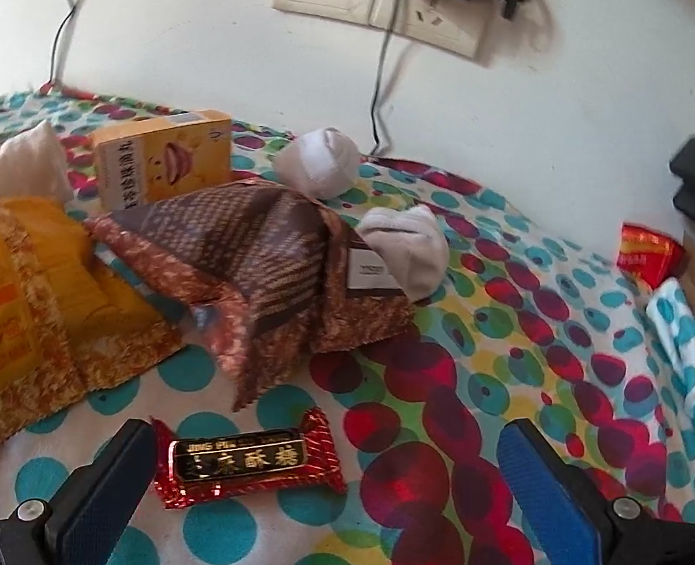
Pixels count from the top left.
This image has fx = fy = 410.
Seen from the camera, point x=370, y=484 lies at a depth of 13.2 cm.
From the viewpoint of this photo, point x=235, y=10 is 28.5 cm away.
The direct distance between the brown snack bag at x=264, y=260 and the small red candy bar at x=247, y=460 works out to 6.3 cm.
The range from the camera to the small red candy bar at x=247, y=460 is 11.2 cm.
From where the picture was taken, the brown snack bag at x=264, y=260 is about 12.8 cm away.
